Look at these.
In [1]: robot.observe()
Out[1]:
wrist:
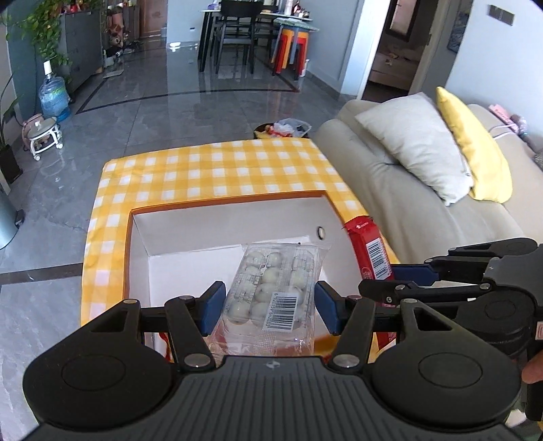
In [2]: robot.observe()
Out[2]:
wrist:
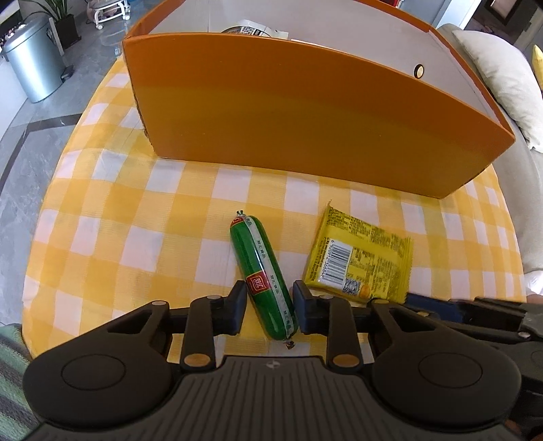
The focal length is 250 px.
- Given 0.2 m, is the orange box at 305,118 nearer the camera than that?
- yes
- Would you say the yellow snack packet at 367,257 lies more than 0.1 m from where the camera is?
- yes
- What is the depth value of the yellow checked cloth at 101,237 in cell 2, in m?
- approximately 0.16 m
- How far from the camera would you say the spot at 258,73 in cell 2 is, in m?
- approximately 0.12 m
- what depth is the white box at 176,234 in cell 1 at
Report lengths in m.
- approximately 0.36 m
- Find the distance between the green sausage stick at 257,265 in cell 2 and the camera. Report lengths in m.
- approximately 0.16 m
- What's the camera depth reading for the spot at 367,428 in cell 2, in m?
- approximately 0.04 m
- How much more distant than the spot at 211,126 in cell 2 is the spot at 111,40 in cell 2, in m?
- approximately 0.74 m
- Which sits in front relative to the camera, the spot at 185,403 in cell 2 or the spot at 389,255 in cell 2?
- the spot at 185,403 in cell 2
